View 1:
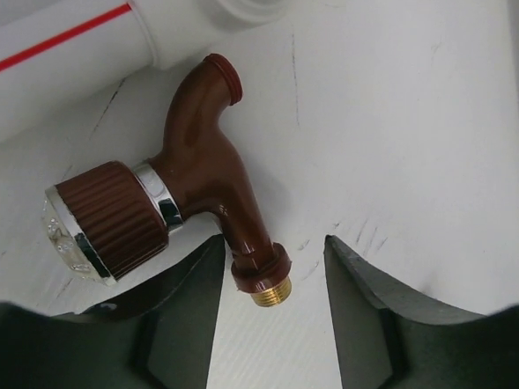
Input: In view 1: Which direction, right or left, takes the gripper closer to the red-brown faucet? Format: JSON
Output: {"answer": "left"}
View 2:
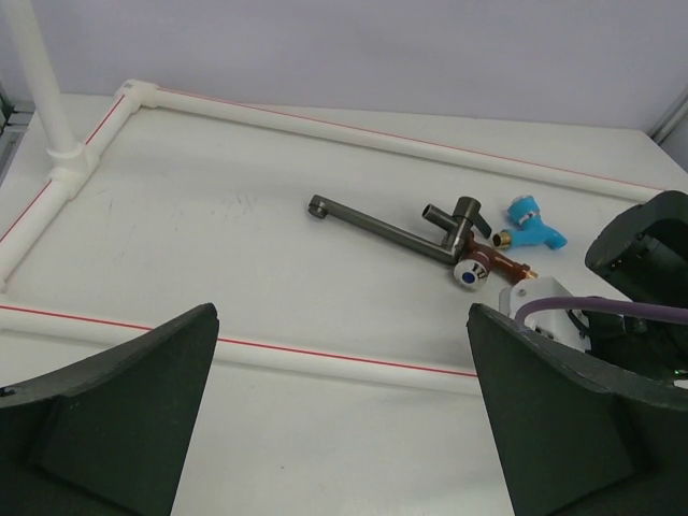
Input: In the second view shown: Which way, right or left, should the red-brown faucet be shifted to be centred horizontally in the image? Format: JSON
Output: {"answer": "left"}
